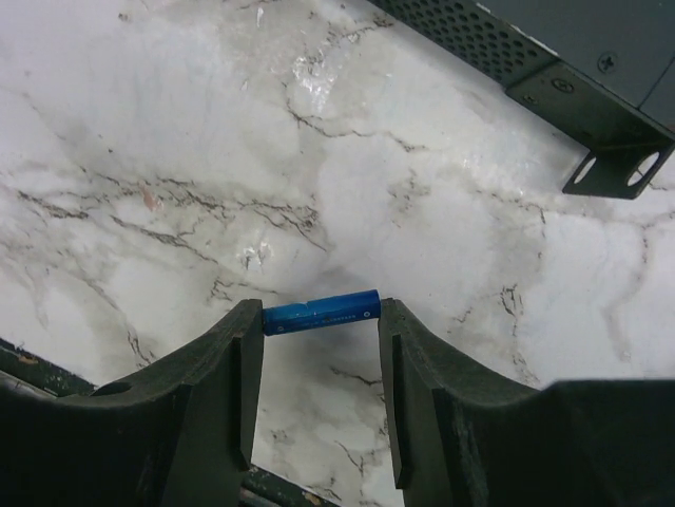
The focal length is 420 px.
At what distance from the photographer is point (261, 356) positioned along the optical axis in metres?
0.132

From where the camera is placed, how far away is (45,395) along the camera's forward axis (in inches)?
8.07

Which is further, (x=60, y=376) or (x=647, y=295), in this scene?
(x=60, y=376)

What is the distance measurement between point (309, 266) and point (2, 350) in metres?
0.157

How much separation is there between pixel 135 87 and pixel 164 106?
0.013 m

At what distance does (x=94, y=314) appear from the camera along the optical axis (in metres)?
0.181

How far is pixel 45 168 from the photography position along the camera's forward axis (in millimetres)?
169

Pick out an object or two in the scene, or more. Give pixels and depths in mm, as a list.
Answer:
- blue battery (322, 313): 147 mm

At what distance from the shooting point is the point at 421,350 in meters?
0.094

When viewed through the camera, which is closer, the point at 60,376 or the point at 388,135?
the point at 388,135

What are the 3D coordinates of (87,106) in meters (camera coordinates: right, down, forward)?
(-0.101, -0.060, 0.163)

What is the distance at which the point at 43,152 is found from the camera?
0.168 metres

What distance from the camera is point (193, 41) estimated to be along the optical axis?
0.157 metres

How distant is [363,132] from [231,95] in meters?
0.053

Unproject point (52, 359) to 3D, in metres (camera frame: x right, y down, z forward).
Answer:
(-0.131, 0.047, 0.186)

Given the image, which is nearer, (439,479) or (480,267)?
(439,479)

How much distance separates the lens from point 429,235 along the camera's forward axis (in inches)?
6.55

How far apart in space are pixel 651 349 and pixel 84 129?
25.0 centimetres
